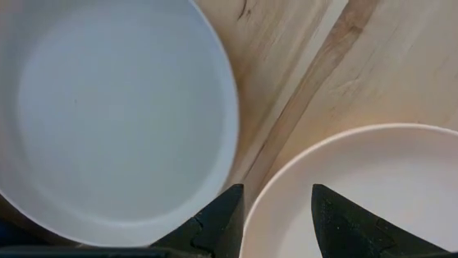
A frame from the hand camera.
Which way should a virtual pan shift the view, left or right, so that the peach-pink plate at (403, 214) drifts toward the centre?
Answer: right
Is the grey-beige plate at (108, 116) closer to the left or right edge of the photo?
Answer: left
